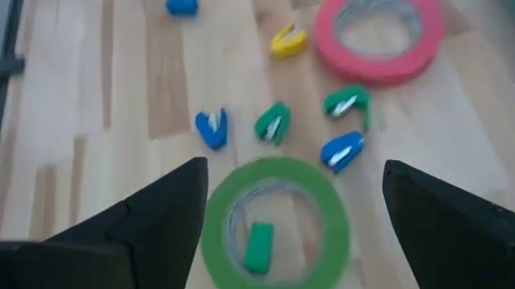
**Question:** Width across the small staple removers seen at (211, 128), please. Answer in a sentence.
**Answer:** A gripper closing on the small staple removers seen at (211, 128) needs an opening of about 0.028 metres.

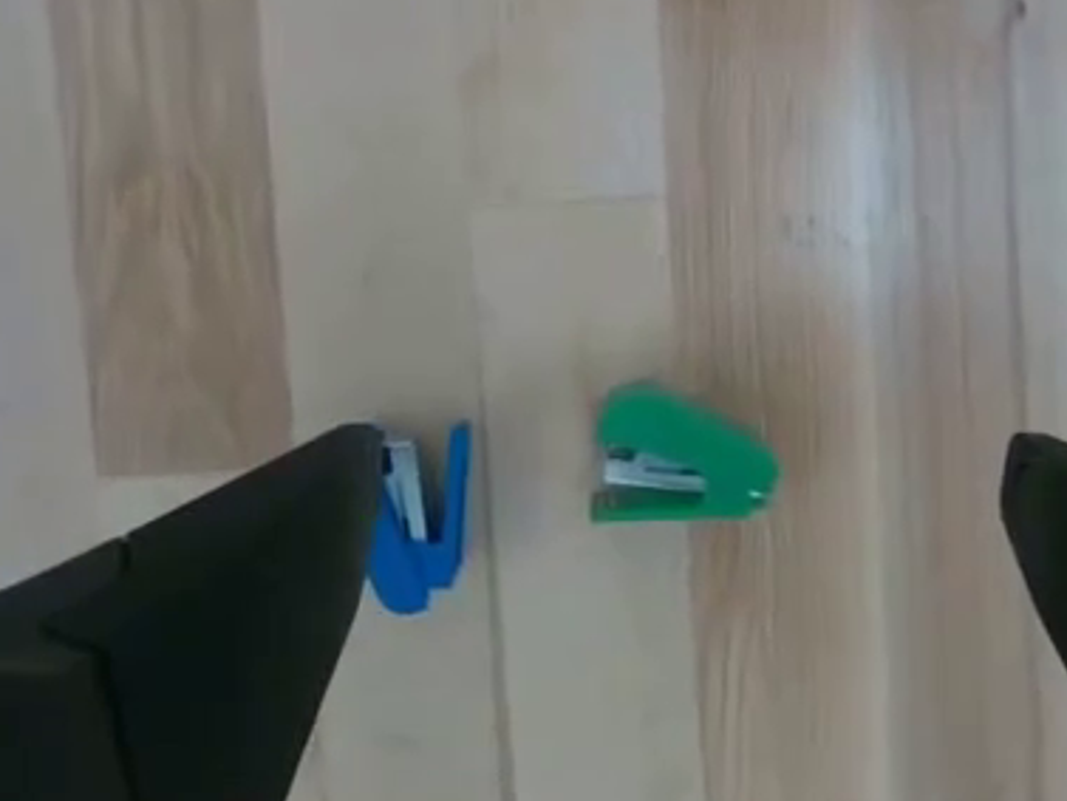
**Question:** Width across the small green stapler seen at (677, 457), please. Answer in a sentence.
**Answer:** A gripper closing on the small green stapler seen at (677, 457) needs an opening of about 0.025 metres.

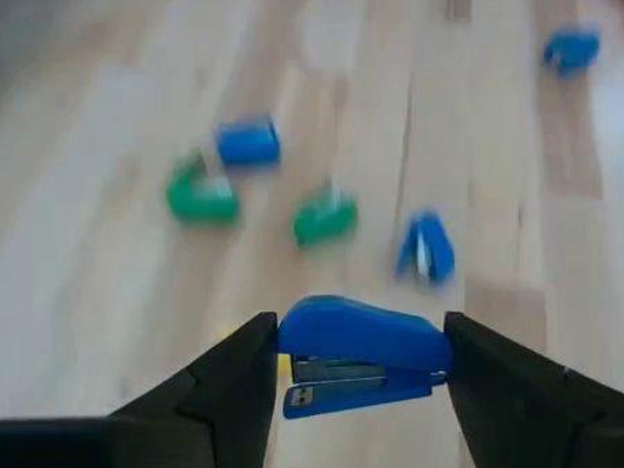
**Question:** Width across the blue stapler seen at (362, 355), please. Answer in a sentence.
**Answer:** A gripper closing on the blue stapler seen at (362, 355) needs an opening of about 0.023 metres.

